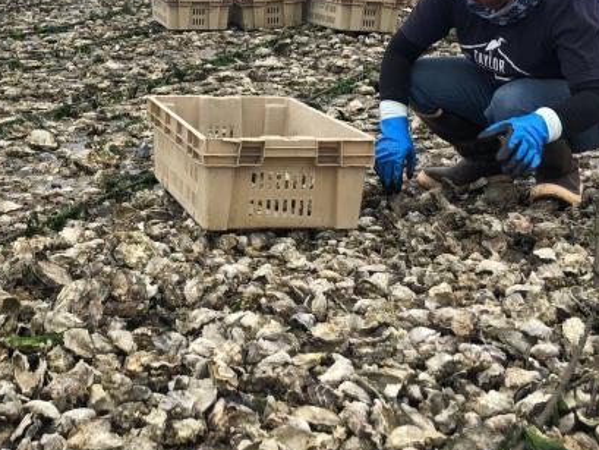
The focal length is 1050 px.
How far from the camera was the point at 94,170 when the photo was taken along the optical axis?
6.28 meters

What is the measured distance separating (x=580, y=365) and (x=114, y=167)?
10.4 feet

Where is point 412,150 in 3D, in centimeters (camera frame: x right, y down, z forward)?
(61, -41, 588)

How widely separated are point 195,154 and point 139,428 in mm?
1861

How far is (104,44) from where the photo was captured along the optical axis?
34.5 feet

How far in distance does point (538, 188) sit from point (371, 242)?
44.0 inches

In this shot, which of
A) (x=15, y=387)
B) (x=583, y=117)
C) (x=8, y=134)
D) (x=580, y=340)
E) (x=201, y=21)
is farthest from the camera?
(x=201, y=21)

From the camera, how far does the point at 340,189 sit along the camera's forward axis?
5.23 meters

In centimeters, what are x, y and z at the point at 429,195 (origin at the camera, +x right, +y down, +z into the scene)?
(71, -17, 595)

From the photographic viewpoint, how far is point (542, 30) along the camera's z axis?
5528 millimetres

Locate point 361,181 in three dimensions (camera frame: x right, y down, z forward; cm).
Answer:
(30, -22, 523)

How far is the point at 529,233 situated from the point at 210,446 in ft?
8.37

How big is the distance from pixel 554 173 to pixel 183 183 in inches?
78.6

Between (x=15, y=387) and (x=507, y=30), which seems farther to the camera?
(x=507, y=30)

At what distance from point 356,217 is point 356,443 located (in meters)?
1.94

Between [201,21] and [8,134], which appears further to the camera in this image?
[201,21]

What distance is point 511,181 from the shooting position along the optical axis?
20.6 feet

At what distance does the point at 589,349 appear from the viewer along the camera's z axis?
14.2ft

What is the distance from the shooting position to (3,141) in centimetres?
680

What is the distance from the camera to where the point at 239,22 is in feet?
38.1

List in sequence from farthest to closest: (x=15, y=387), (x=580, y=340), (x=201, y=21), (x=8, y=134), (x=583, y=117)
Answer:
(x=201, y=21) > (x=8, y=134) > (x=583, y=117) > (x=580, y=340) > (x=15, y=387)

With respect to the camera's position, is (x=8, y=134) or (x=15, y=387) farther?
(x=8, y=134)

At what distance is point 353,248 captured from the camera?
17.0ft
